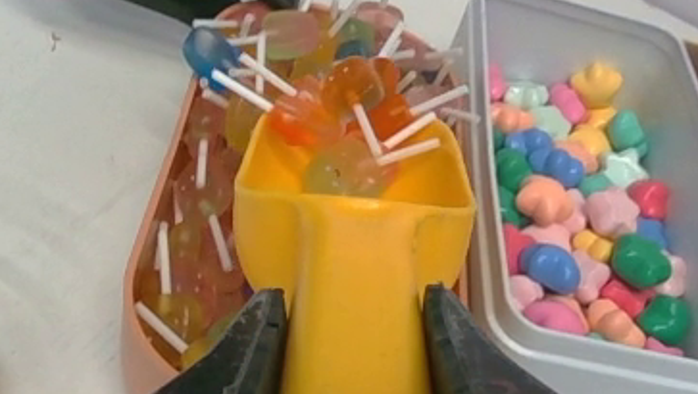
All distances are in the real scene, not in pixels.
the point at (304, 298)–the point at (304, 287) distance: 3 mm.
the point at (689, 237)–the point at (300, 16) distance: 175 mm.
the point at (625, 68)–the point at (673, 137) distance: 47 mm.
farther from camera (the point at (689, 237) vs the point at (625, 68)): The point at (625, 68).
